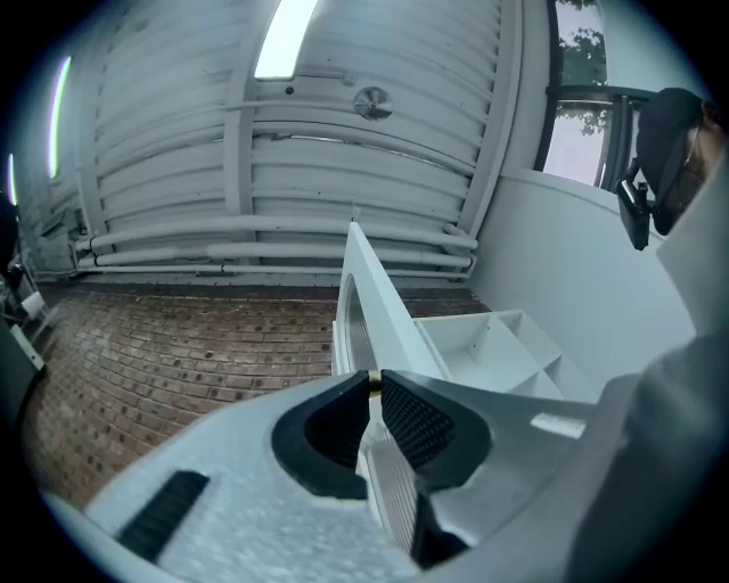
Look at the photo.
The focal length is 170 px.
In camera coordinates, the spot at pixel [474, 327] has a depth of 69.7 centimetres.
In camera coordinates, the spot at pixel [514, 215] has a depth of 101.2 centimetres.
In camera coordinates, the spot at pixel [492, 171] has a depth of 101.6 centimetres.
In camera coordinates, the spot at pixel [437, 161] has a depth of 111.9 centimetres.
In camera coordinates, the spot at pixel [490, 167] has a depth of 101.7 centimetres.
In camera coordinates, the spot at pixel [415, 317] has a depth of 104.6 centimetres.
